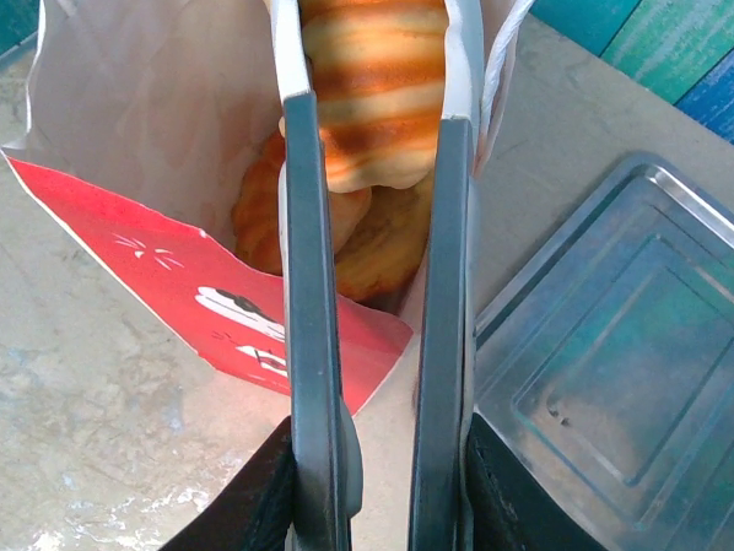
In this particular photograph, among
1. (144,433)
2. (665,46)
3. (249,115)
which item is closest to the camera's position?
(249,115)

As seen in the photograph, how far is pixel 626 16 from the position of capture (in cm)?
47.1

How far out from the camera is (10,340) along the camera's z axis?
0.355 m

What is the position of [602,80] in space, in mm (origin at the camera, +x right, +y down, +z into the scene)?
(244, -203, 490)

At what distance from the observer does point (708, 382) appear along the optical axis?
15.48 inches

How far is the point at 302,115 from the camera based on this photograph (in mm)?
96

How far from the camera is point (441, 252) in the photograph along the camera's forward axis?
8.2 centimetres

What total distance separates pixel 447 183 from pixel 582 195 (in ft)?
1.333

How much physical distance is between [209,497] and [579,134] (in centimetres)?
45.1

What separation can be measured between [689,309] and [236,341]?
392 millimetres

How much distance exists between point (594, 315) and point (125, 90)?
0.376m

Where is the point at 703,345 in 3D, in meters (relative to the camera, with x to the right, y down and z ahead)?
(0.289, 0.060, 0.403)

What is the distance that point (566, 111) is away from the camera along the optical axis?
473 mm

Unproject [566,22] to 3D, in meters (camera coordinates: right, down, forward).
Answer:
(0.216, -0.274, 0.513)

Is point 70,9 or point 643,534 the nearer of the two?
point 70,9

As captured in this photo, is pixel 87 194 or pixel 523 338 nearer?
pixel 87 194

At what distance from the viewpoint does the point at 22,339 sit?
0.356 m

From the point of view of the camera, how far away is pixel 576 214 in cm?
43.2

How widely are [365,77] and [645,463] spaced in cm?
38.1

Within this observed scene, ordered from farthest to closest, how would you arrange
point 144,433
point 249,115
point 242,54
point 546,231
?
point 546,231 → point 144,433 → point 249,115 → point 242,54

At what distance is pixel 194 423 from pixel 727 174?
1.765 ft

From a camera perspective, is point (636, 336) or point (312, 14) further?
point (636, 336)

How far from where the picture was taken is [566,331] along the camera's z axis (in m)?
0.396
